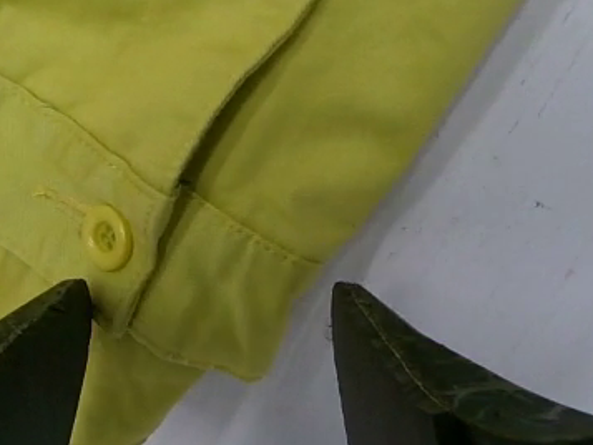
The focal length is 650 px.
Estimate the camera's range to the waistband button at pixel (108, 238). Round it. approx. 6 inches
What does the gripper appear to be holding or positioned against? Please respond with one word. Garment
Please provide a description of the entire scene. A yellow garment with stitched seams and a buttoned band lies across a pale, scuffed surface. Two dark gripper fingers enter from the lower left and lower right of the view, close to the edge of the fabric.
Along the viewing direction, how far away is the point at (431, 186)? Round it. approx. 6 inches
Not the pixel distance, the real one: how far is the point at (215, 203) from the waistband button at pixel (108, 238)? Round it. approx. 1 inch
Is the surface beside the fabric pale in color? Yes, it is pale.
